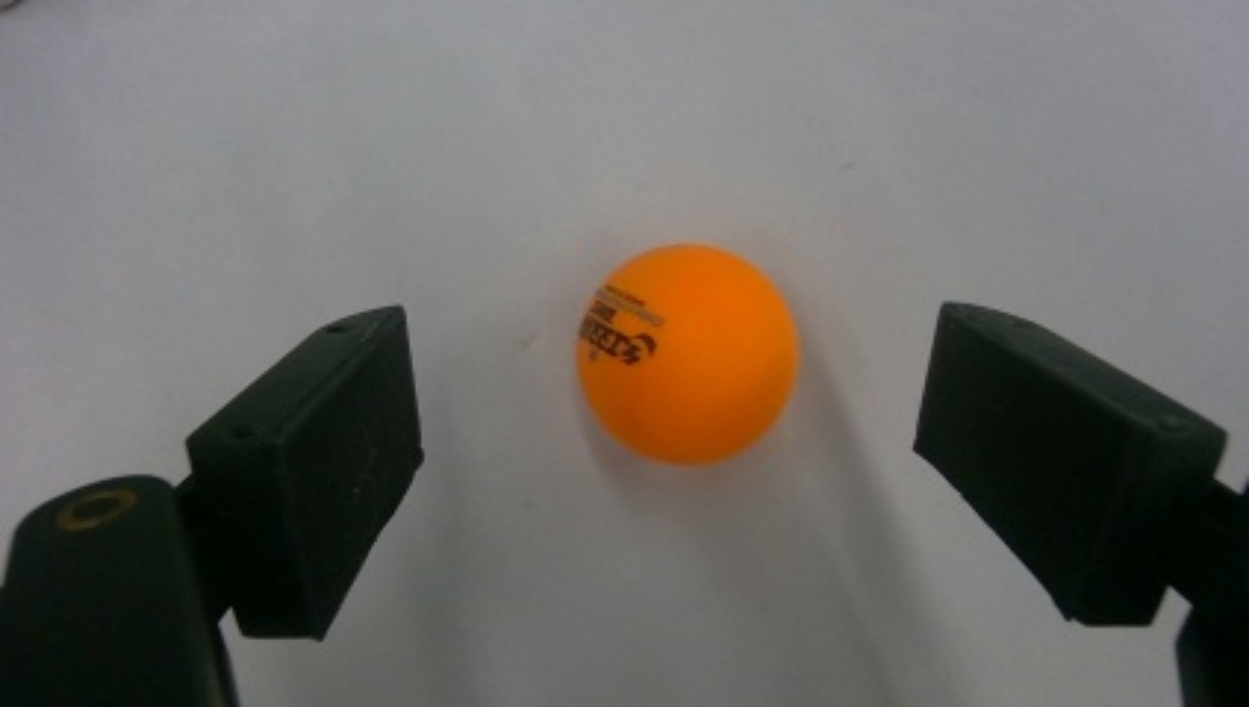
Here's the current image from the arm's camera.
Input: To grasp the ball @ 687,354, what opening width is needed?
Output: about 3.7cm
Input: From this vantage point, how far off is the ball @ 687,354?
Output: about 10.1cm
